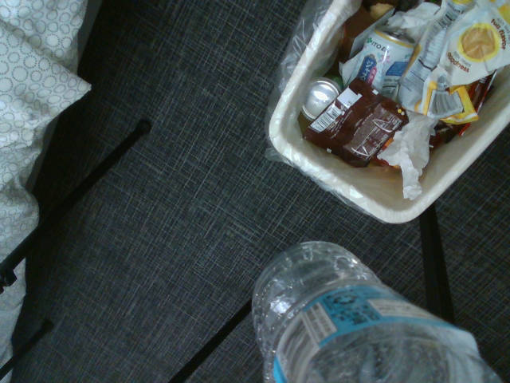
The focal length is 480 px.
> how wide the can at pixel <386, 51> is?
About 6 cm.
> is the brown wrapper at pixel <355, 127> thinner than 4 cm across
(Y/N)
N.
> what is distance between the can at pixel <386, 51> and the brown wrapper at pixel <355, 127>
About 9 cm.
